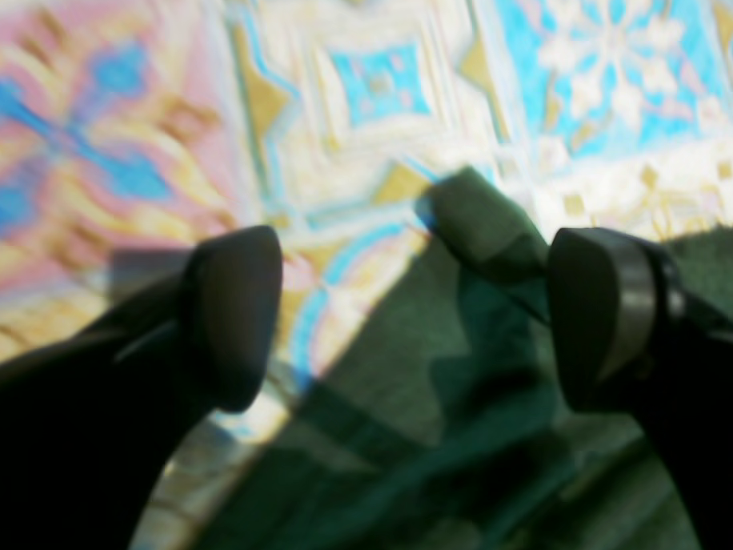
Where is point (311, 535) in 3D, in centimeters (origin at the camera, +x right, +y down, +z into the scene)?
(-1.5, 7.3, 12.3)

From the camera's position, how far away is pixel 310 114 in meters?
0.14

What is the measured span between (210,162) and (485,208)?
0.08 metres

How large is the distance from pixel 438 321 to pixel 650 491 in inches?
3.07

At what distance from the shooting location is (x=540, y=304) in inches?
4.63

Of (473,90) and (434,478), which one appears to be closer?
(434,478)

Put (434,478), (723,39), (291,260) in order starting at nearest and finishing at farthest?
(434,478) < (291,260) < (723,39)

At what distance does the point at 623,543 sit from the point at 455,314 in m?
0.08

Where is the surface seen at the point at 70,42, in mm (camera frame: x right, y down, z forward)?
(-84, -67, 138)

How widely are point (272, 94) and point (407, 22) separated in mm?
51

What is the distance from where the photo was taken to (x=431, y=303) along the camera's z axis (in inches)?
5.14

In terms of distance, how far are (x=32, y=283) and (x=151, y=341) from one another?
8.0 cm

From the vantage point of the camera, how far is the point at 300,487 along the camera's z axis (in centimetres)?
12.4

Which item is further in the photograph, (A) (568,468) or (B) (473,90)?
(B) (473,90)

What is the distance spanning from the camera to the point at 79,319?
0.13 m

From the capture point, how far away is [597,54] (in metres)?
0.15

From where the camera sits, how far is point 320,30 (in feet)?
0.47

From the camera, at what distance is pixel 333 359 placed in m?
0.13

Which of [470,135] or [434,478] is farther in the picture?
[470,135]

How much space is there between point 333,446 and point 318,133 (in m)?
0.09

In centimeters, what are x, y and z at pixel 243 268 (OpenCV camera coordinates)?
(-2.4, -0.1, 9.2)

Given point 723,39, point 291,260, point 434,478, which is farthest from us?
point 723,39

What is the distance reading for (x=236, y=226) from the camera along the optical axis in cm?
13.3
